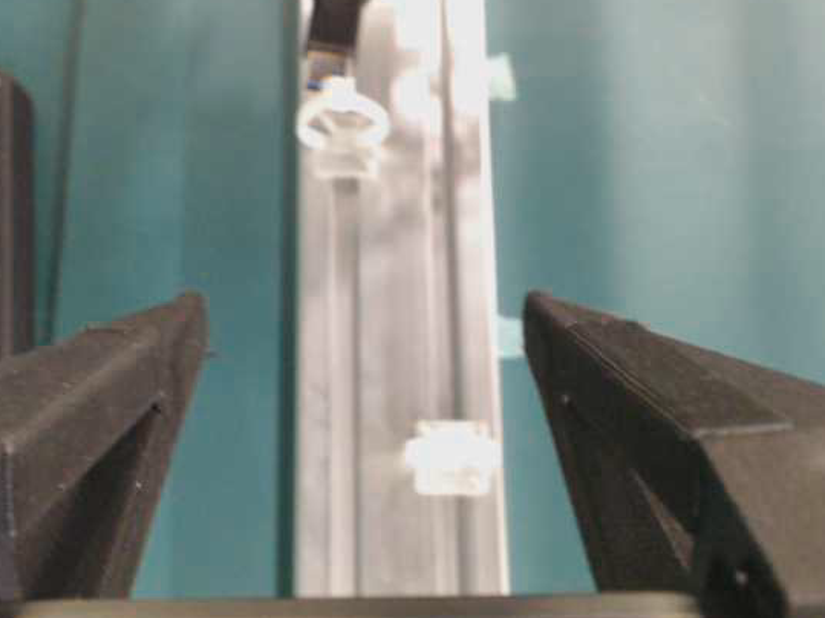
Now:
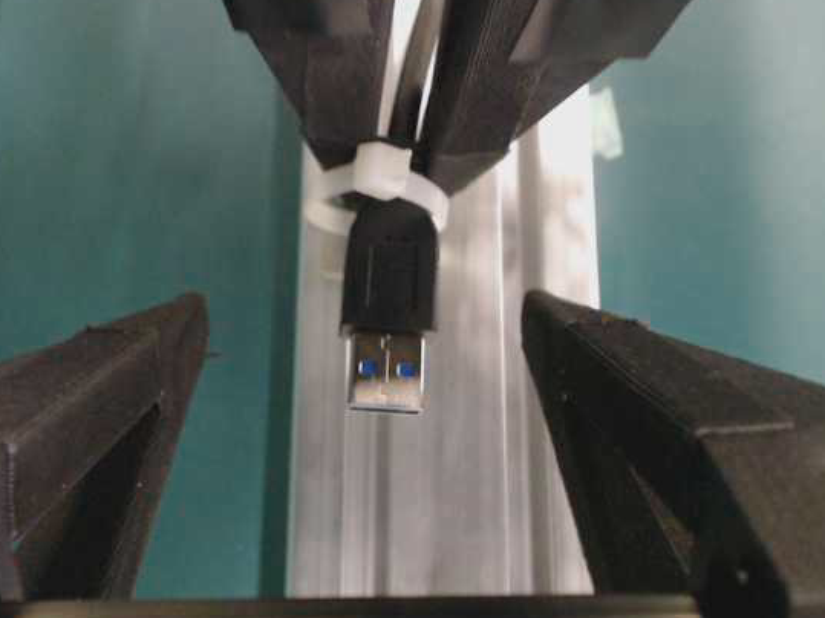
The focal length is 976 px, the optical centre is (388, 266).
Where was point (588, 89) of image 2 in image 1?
[491, 59]
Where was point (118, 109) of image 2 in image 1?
[173, 79]
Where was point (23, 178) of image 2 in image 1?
[110, 127]
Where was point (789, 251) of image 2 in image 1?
[623, 162]
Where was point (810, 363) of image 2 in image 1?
[635, 233]
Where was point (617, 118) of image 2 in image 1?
[511, 78]
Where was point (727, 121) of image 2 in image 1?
[584, 78]
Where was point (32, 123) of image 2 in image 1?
[114, 90]
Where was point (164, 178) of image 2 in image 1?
[206, 124]
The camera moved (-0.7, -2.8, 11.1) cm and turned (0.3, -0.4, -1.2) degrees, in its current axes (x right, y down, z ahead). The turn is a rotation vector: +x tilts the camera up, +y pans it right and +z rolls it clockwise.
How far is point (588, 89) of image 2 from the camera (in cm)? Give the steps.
In image 1: (491, 59)
Lens distortion: small
With the camera's turn undone = (491, 59) rotated by (-0.3, 0.4, 1.2) degrees = (502, 66)
Parallax in x = 502 - 588 = -86 px
Pixels from centre = 502 - 388 = 114 px
Depth = (focal length × move right - pixels from centre × move ahead) / parallax = (976 × (-0.7) - 114 × 11.1) / (-86) = (-683.2 - 1265.4) / (-86) = -1948.6 / (-86) = 22.7 cm
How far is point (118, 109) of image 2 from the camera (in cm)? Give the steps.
In image 1: (173, 79)
Lens distortion: small
With the camera's turn undone = (173, 79) rotated by (-0.3, 0.4, 1.2) degrees = (184, 80)
Parallax in x = 184 - 118 = 66 px
Pixels from centre = 184 - 388 = -204 px
Depth = (focal length × move right - pixels from centre × move ahead) / parallax = (976 × (-0.7) - (-204) × 11.1) / 66 = (-683.2 - (-2264.4)) / 66 = 1581.2 / 66 = 24.0 cm
